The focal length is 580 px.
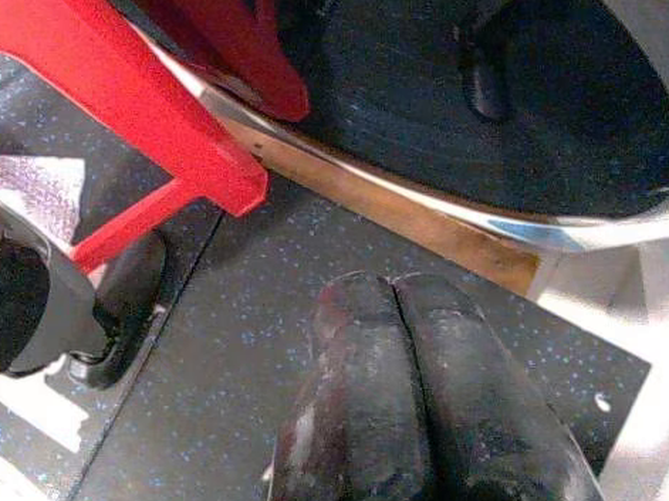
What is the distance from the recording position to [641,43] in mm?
182

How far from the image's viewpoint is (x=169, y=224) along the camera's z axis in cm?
65.8

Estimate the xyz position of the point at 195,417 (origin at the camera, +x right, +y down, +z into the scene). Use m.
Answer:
(-0.155, 0.188, 0.635)

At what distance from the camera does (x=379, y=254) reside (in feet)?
2.12

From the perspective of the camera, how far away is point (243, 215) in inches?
25.70

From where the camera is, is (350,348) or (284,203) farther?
(284,203)

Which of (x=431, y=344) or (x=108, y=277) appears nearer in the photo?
(x=431, y=344)

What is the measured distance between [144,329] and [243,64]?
0.33 metres

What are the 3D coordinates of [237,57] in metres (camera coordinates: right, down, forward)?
(-0.077, -0.153, 0.451)

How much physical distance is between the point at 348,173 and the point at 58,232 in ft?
1.14

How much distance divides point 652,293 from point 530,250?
0.510ft

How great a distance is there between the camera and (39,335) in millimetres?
352

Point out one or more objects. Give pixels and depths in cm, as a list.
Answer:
- red stool (29, 34): 28.3 cm

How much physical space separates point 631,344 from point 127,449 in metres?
0.59

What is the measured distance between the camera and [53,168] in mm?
661

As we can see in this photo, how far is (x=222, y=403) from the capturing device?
2.084 ft

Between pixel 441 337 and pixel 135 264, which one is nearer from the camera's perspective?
pixel 441 337

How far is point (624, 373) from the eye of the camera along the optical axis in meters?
0.60
